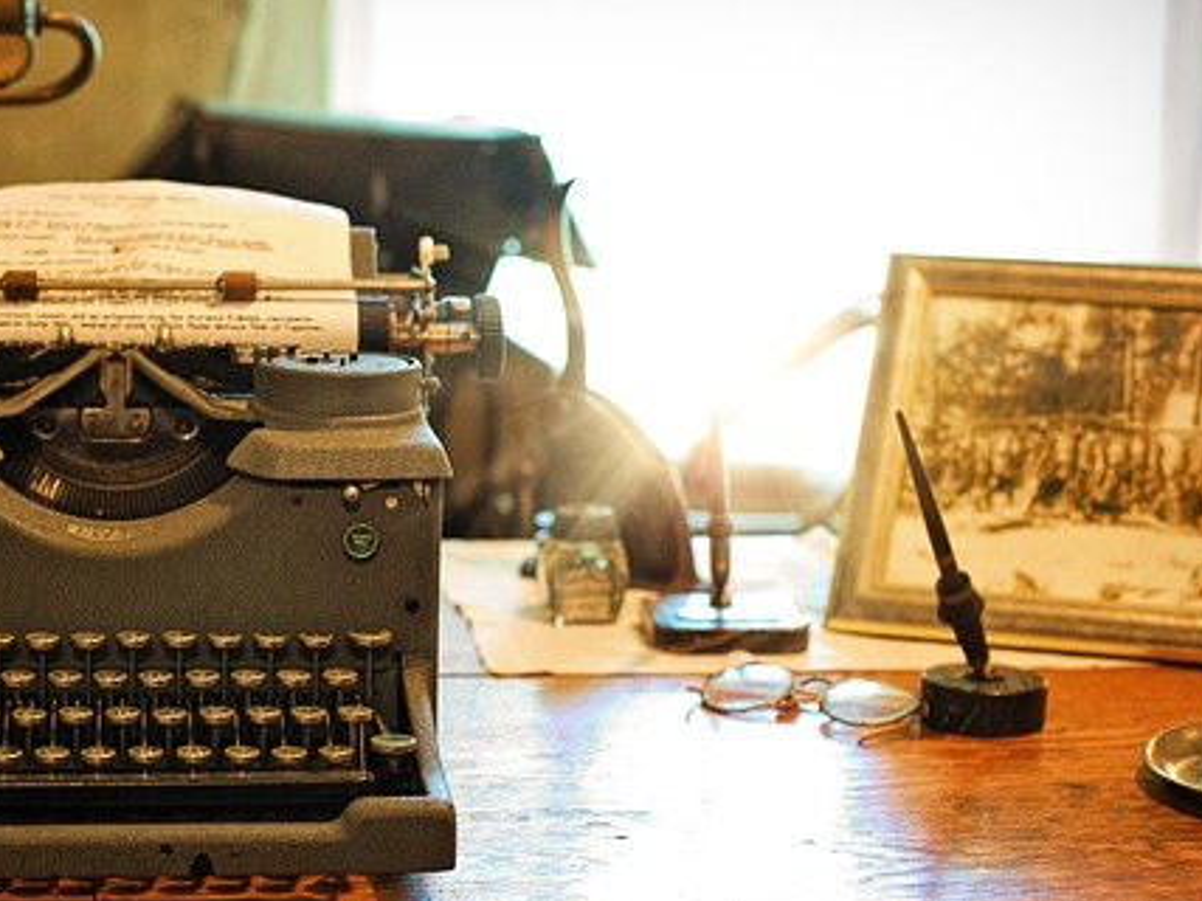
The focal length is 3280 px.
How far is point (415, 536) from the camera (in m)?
1.435
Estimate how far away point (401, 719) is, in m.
1.436
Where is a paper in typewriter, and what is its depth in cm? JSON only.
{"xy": [125, 260], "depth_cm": 155.0}
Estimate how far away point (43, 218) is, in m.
1.564
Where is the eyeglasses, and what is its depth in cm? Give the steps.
Position in the image: (809, 691)
Opposite edges: (693, 688), (919, 708)
Size in the image = √((919 - 693)² + (708 - 688)²) = 227 px
Real size ≈ 11.1 cm
Depth = focal length · real size / size in the image = 3280 · 11.1 / 227 = 160.4 cm
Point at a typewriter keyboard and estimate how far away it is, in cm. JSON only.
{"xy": [111, 725], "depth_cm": 141.6}
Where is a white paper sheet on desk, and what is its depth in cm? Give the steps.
Position in the image: (629, 649)
Opposite edges: (454, 603), (1102, 660)
Size in the image = √((1102 - 454)² + (660 - 603)²) = 651 px
Real size ≈ 35.0 cm
Depth = focal length · real size / size in the image = 3280 · 35.0 / 651 = 176.3 cm
